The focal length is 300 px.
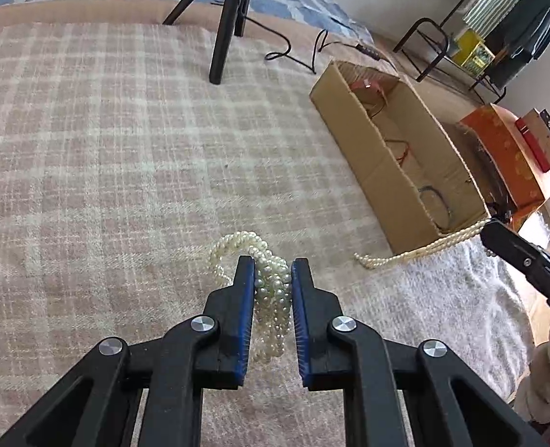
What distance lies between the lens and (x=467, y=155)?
55.59 inches

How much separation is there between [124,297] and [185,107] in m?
0.194

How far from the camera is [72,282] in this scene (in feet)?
0.549

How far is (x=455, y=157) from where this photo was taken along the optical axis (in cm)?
37.2

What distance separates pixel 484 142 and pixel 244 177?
1737 millimetres

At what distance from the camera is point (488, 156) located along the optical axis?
139.4cm

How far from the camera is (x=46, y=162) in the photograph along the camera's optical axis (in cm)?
18.7

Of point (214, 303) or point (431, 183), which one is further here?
point (431, 183)

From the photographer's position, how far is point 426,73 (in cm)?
155.5

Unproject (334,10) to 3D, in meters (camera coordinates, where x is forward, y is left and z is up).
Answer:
(0.707, -0.181, 0.618)

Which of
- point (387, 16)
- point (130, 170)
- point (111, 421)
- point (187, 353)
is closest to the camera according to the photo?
point (111, 421)

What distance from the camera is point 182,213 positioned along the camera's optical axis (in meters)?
0.228

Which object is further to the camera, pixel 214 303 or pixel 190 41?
pixel 190 41

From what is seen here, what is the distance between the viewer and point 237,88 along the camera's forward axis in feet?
1.054

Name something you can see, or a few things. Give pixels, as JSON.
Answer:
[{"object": "twisted multi-strand pearl necklace", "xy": [269, 296]}]

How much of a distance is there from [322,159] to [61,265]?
27.4cm

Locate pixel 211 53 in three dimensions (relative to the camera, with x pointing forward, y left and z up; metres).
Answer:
(0.334, 0.082, 0.217)

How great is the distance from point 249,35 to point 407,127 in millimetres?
287
